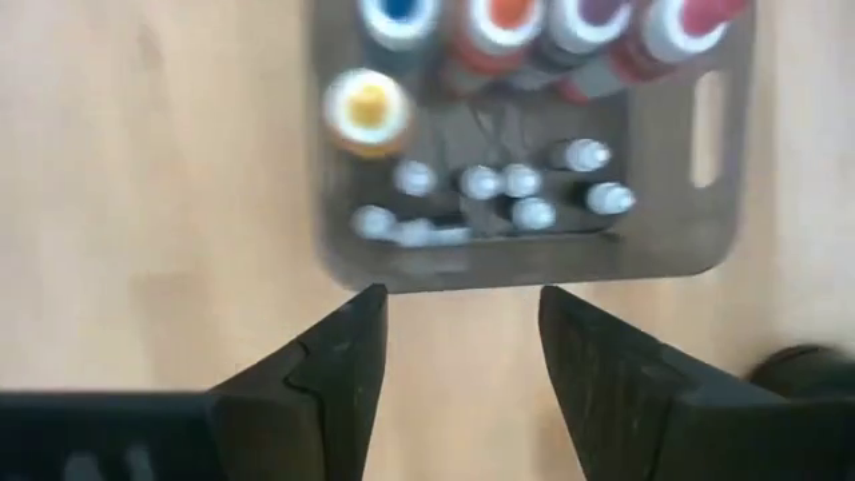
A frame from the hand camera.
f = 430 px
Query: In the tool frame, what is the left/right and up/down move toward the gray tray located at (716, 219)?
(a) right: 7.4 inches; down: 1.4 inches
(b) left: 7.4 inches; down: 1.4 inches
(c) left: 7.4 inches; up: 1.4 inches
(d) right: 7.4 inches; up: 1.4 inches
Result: a
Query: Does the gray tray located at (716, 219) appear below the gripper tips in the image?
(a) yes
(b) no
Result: b
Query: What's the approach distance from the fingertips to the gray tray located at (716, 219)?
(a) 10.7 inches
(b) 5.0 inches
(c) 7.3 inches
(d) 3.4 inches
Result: c
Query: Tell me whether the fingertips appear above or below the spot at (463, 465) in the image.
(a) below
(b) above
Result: b
